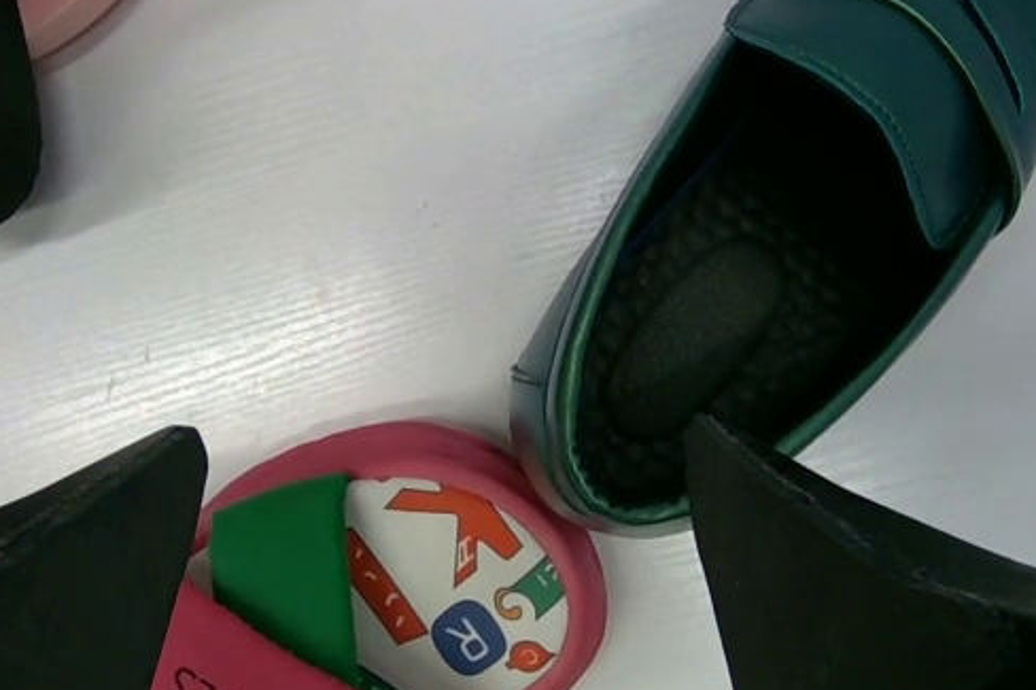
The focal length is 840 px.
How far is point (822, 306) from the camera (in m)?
0.24
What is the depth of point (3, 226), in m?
0.31
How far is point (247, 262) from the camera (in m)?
0.30
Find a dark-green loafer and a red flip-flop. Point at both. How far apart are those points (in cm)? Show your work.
Dark-green loafer: pixel (807, 223), depth: about 24.6 cm
Red flip-flop: pixel (385, 648), depth: about 26.2 cm
Difference across the image: about 18.1 cm
Depth difference = 26.2 - 24.6 = 1.6 cm
Distance = sqrt(difference across the image^2 + depth difference^2) = sqrt(18.1^2 + 1.6^2) = 18.2 cm
